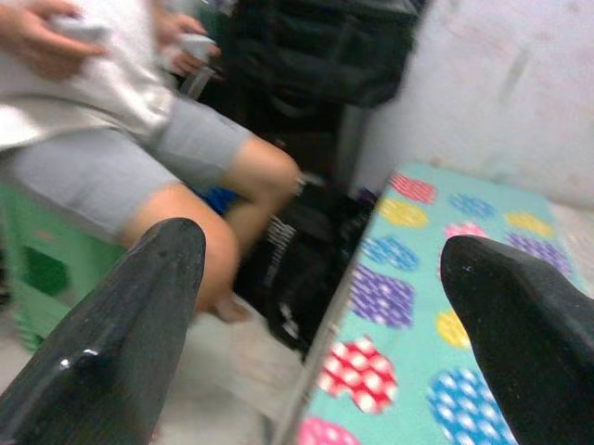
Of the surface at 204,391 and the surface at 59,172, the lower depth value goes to the surface at 59,172.
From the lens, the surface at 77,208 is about 57.6 cm away.
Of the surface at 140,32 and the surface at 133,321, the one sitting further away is the surface at 140,32.
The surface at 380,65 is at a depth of 91.2 cm.
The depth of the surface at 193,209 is 60.0 cm.
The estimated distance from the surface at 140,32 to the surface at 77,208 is 35.6 cm.
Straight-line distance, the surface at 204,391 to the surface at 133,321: 100.9 cm.
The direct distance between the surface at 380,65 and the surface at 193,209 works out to 59.6 cm.
